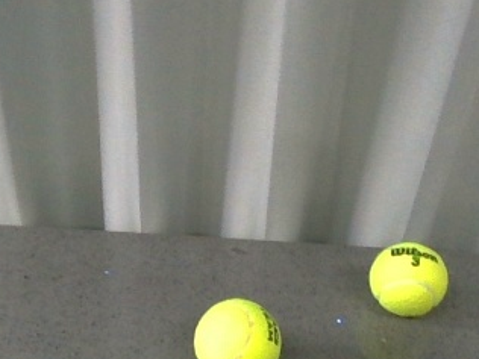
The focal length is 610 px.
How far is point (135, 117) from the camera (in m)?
0.587
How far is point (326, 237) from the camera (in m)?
0.702
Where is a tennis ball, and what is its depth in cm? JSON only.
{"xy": [238, 340], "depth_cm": 44.4}
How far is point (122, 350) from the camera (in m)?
0.505
